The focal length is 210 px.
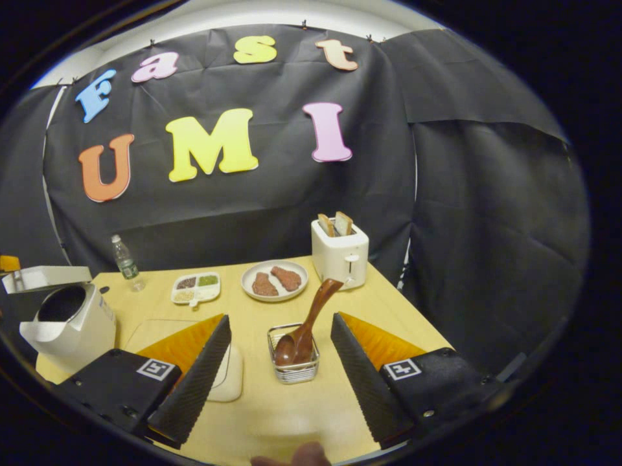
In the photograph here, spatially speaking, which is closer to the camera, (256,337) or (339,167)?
(256,337)

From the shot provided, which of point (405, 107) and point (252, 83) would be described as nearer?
point (252, 83)

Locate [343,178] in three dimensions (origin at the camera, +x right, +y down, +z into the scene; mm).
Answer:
(142, -263, 857)

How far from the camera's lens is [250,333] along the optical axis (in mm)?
407

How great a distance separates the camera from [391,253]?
1038 millimetres

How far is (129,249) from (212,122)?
0.709 m

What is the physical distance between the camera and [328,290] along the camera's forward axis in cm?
30.4

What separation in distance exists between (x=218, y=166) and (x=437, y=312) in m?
1.246

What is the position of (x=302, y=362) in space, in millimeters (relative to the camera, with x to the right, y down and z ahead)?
(-5, 224, 262)

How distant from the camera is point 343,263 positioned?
52.5 cm

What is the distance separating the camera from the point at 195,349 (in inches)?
3.25

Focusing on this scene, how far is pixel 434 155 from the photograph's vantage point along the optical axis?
0.770 metres

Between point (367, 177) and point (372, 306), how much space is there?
2.091 feet

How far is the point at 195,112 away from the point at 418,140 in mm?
1012

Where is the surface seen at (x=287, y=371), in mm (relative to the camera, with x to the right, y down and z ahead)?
(-26, 246, 256)

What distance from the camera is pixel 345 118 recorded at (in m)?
0.779

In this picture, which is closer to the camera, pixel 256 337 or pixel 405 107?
pixel 256 337

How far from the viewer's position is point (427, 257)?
915 millimetres

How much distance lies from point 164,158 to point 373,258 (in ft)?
3.546

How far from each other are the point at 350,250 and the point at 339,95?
789mm

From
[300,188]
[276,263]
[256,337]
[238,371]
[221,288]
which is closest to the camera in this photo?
[238,371]

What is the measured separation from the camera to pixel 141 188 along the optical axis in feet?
1.986

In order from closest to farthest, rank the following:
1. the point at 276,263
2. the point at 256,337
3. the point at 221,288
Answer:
the point at 256,337 < the point at 221,288 < the point at 276,263
